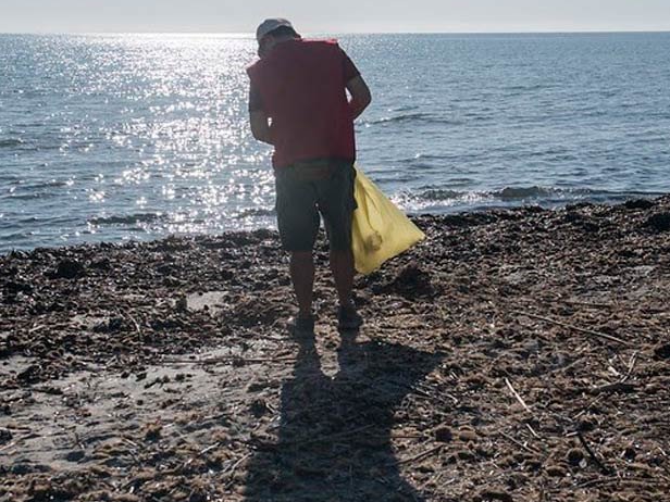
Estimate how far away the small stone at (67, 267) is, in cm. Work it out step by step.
Edge pixels: (54, 267), (85, 270)
Actual size ~ 29.7 cm
Apparent size = sqrt((85 - 54)**2 + (270 - 267)**2) = 31 px
Focal length ~ 950 px
Distance from the camera = focal length * actual size / apparent size = 950 * 29.7 / 31 = 910.2 cm
